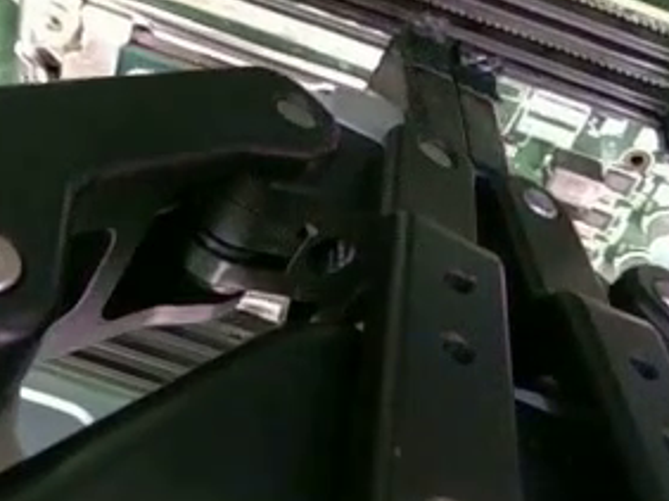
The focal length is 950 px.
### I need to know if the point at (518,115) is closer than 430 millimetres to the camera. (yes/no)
yes

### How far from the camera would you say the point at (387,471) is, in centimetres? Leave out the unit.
6.7

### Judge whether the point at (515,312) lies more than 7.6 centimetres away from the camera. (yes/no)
yes

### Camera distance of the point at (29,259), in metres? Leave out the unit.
0.074

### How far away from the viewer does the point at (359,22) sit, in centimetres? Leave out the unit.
16.5

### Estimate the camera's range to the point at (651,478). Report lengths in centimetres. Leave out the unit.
7.8

